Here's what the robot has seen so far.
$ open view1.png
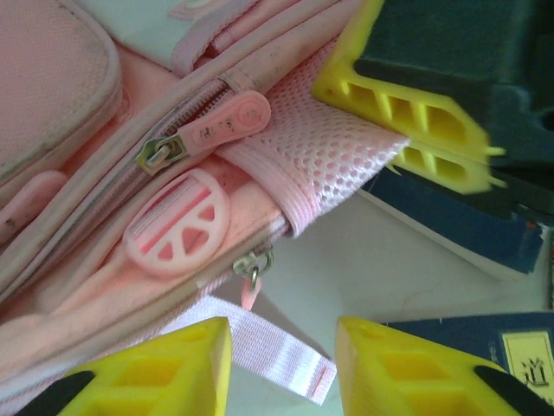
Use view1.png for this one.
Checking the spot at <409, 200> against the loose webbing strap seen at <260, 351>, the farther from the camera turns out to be the spot at <409, 200>.
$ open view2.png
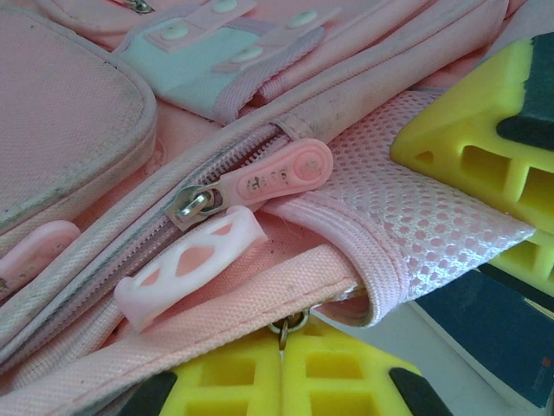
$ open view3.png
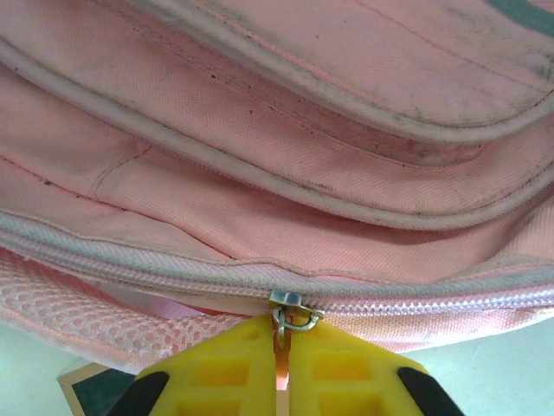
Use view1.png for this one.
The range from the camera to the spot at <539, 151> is 67 mm.
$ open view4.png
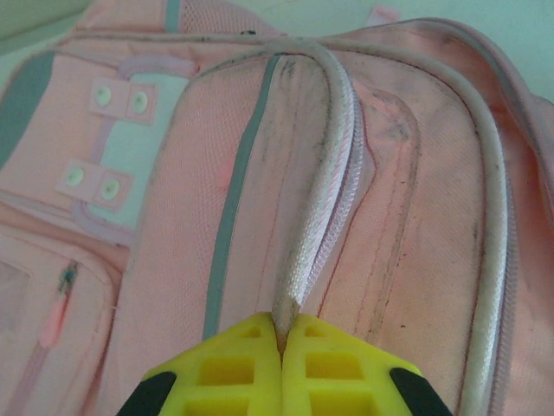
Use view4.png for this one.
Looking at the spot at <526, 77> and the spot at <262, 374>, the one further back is the spot at <526, 77>.
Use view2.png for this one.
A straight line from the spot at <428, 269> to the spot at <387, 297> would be 11 mm long.
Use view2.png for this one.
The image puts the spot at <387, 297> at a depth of 68 mm.
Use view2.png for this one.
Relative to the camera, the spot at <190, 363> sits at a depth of 66 mm.
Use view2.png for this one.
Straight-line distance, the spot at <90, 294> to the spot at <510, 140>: 100 mm.
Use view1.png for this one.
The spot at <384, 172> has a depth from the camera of 252 mm.
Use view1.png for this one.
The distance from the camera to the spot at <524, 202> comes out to 82 mm.
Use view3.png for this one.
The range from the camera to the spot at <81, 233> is 94 mm.
